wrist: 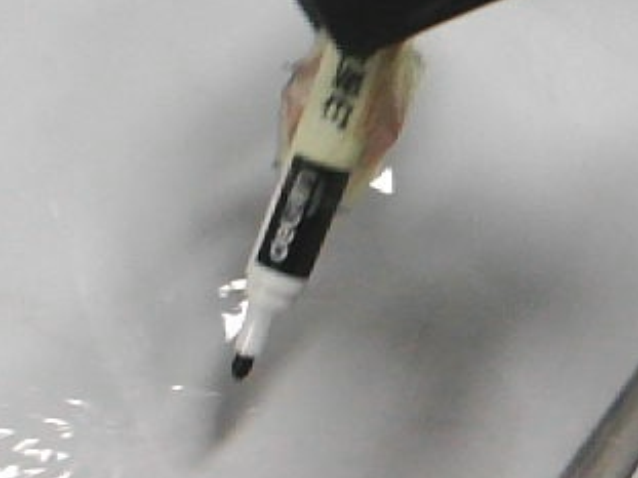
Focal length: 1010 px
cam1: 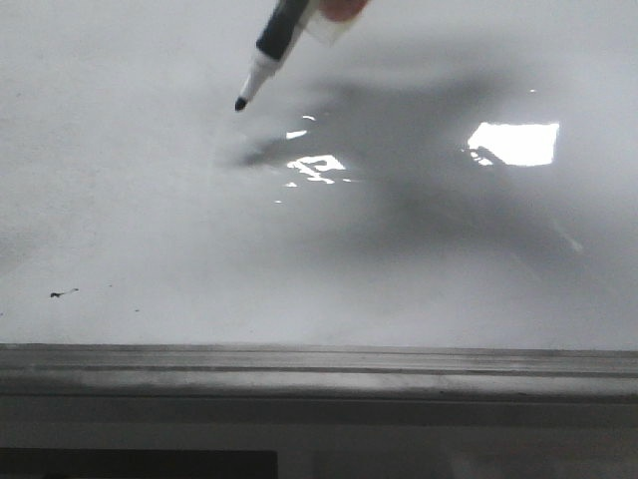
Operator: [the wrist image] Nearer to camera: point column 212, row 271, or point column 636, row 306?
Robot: point column 212, row 271
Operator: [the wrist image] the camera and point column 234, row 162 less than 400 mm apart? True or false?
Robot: true
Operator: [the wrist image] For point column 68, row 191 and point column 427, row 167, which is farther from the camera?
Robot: point column 427, row 167
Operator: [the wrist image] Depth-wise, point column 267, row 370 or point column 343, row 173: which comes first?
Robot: point column 343, row 173
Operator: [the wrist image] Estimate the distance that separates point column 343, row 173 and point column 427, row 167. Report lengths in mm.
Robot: 108 mm
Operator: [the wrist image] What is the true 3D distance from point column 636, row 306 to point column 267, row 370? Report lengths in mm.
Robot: 159 mm
